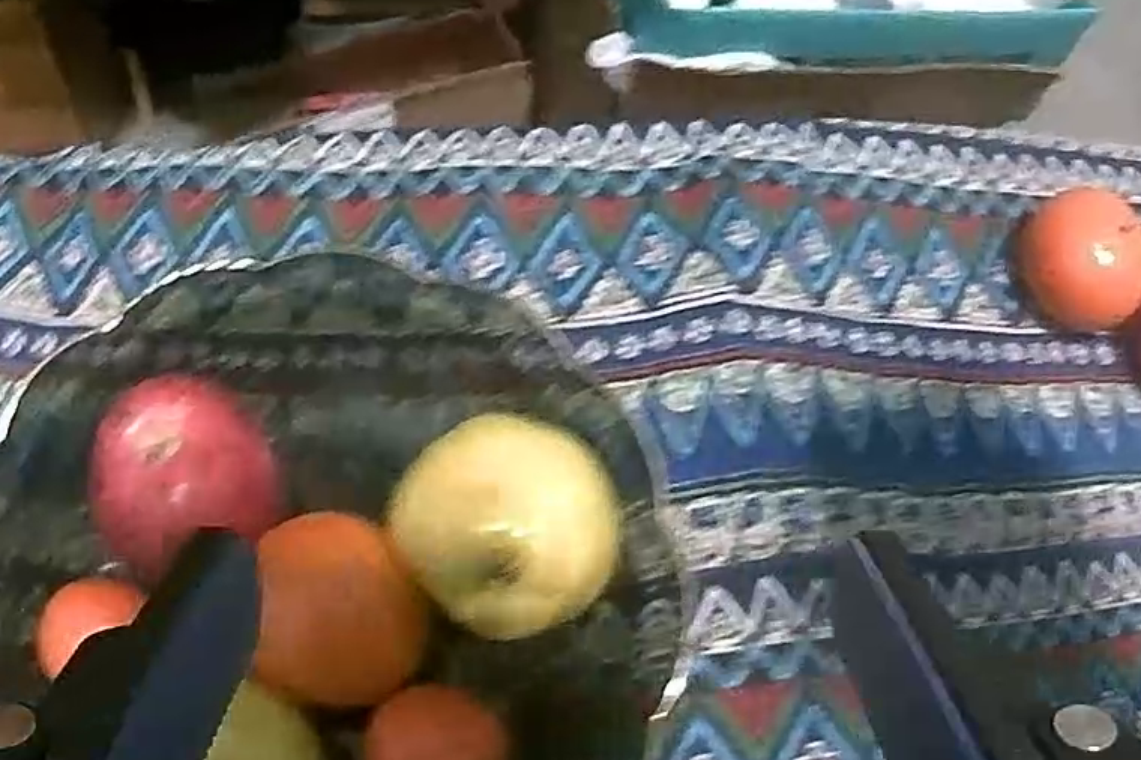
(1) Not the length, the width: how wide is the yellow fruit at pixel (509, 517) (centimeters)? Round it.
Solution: Roughly 6 centimeters.
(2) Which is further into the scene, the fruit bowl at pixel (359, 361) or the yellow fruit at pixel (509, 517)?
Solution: The fruit bowl, I'd say.
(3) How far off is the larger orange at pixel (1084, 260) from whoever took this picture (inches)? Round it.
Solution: Maybe 14 inches.
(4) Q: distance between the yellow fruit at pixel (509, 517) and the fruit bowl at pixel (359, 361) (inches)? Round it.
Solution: Estimated: 4 inches.
